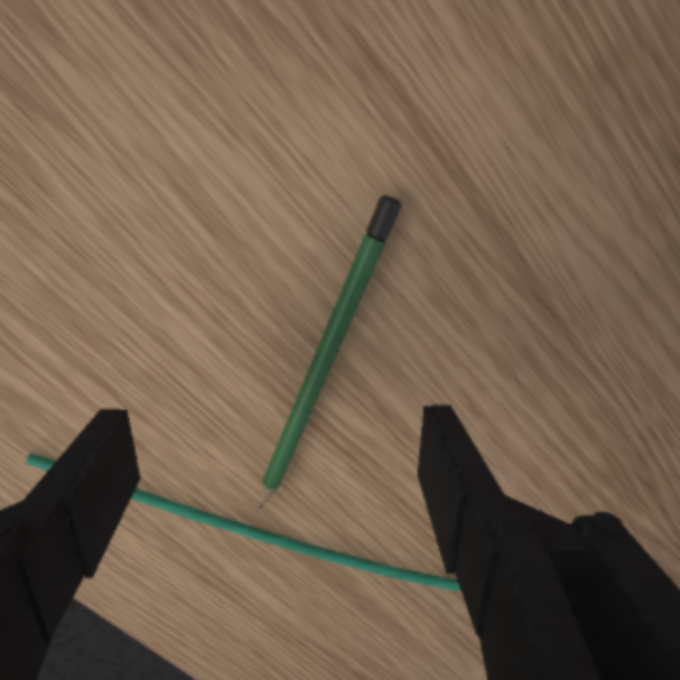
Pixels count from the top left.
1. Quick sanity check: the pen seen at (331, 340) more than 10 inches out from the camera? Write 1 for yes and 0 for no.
0
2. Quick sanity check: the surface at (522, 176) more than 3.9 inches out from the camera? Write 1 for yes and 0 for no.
1
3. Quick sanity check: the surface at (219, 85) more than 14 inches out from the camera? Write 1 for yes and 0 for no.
0
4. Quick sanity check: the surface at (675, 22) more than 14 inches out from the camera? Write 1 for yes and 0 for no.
0
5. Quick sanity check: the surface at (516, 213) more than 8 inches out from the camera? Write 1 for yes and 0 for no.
0
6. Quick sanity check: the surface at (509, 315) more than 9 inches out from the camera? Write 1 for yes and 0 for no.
0
